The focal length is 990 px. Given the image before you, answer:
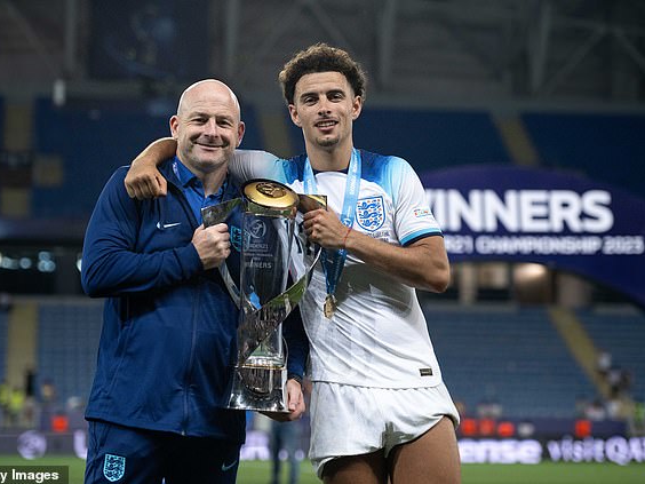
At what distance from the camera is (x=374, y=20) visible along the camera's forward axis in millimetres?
26948

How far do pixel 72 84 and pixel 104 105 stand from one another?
2.84 m

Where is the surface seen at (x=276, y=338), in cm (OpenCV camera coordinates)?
(-15, 31, 324)

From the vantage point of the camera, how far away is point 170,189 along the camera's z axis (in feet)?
10.9

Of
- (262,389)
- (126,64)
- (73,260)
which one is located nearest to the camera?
(262,389)

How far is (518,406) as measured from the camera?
21.3 m

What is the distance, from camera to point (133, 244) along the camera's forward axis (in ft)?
10.6

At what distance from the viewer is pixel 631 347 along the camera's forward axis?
943 inches

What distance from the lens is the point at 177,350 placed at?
3.16 meters

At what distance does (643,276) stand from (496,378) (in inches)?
550

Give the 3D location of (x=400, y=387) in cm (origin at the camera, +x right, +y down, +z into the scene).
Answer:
(26, 48, 331)

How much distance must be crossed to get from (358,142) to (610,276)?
55.0ft

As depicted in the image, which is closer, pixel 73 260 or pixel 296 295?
pixel 296 295

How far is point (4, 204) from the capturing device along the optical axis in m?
24.2

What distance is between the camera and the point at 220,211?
10.6 feet

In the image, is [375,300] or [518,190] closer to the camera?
[375,300]

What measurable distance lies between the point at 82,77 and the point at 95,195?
3569 mm

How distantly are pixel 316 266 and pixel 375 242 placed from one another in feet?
0.94

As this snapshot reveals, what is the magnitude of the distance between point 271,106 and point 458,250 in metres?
18.2

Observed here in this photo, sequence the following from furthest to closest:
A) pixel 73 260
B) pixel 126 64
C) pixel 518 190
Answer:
1. pixel 73 260
2. pixel 126 64
3. pixel 518 190

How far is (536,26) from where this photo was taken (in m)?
26.3

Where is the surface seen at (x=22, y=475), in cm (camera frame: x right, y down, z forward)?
(-114, 88, 375)

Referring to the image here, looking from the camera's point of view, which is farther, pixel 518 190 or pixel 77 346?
pixel 77 346
